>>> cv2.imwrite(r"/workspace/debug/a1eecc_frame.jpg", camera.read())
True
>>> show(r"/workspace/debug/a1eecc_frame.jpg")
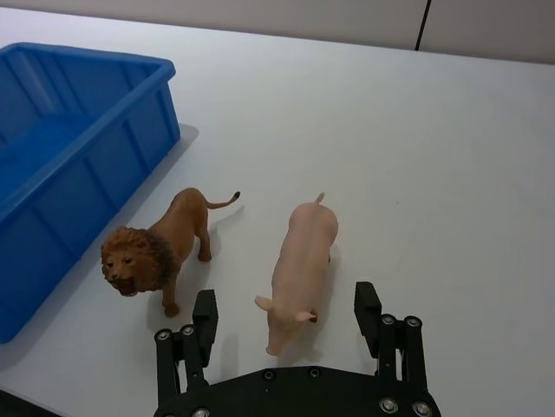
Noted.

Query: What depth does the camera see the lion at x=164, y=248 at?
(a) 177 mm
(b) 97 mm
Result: a
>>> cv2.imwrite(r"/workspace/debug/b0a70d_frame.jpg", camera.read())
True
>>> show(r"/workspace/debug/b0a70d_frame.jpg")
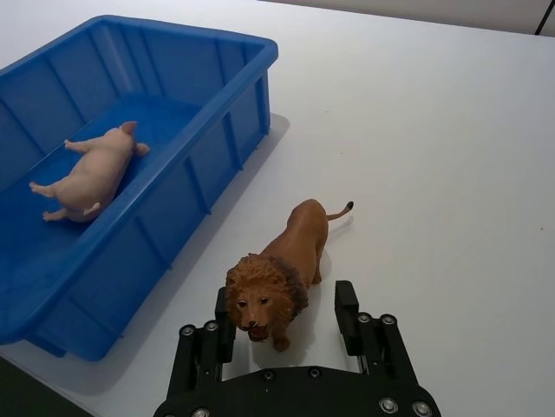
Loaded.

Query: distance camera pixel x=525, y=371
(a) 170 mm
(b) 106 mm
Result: a
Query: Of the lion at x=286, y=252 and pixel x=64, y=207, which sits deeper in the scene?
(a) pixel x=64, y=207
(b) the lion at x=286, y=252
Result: a
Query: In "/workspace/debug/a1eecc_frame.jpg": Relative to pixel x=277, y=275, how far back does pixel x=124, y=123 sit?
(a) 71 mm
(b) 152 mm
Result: a
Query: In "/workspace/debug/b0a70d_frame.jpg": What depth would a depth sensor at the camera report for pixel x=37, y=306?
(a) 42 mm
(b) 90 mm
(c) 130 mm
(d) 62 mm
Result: c
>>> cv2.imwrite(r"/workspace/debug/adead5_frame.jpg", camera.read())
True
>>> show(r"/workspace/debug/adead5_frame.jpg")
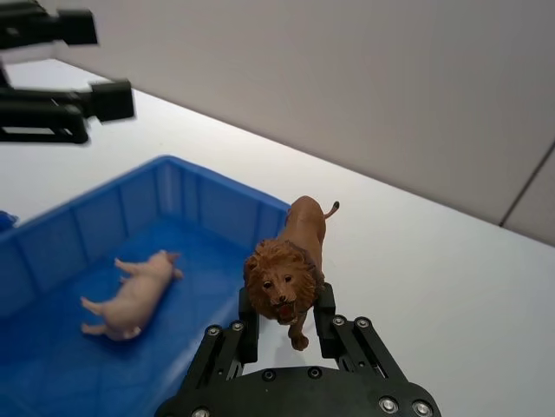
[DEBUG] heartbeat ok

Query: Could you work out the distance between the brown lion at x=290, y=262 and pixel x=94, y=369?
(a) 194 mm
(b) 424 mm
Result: a
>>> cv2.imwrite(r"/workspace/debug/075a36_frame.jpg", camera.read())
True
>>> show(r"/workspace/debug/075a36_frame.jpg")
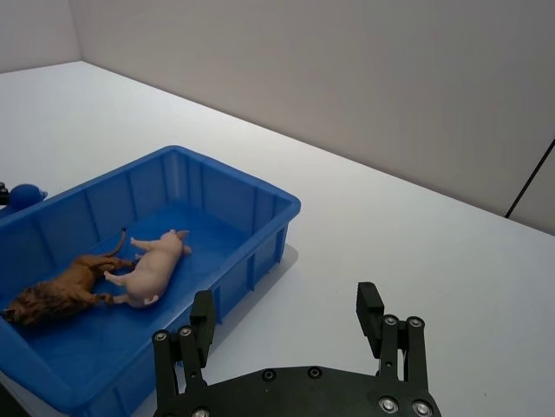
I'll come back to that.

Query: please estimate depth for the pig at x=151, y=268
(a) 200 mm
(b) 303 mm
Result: b
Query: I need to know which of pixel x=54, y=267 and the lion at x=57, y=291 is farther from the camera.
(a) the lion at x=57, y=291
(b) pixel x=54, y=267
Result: b
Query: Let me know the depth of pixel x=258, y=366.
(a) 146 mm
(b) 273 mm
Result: b
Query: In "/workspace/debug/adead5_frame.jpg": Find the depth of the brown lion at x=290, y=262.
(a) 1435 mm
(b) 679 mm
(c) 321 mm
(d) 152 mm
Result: d
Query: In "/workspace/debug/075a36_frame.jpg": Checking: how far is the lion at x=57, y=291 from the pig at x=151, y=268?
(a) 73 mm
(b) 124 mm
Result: a
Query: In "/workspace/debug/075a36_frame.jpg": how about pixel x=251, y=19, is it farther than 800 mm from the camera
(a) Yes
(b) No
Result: b
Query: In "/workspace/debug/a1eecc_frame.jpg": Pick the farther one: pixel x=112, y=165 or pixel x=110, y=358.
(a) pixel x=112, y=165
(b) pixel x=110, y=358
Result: a
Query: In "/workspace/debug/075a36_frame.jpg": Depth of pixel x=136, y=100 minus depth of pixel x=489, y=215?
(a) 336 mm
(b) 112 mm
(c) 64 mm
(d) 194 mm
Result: d
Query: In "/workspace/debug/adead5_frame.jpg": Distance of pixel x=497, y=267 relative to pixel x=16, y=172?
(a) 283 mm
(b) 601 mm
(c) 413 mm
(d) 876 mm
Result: b
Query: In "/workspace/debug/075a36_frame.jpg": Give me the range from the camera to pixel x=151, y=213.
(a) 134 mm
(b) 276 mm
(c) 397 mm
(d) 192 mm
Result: c
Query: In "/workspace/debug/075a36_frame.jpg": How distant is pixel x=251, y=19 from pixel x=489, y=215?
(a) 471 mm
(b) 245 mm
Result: a
